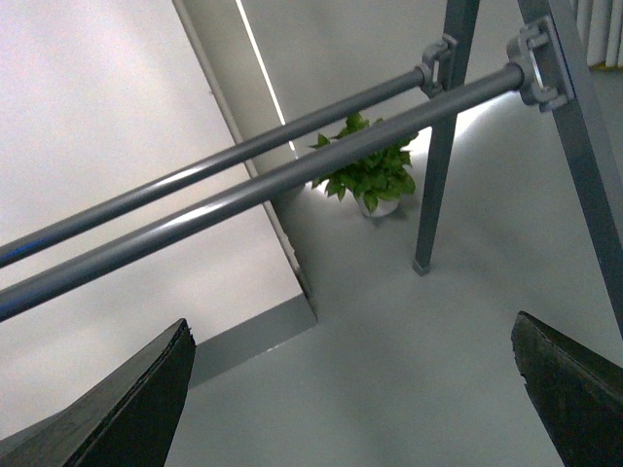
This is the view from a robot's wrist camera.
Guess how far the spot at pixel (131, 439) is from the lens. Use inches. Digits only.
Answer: 2.8
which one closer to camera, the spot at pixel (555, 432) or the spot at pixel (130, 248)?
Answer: spot at pixel (555, 432)
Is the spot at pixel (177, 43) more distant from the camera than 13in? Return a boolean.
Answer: true
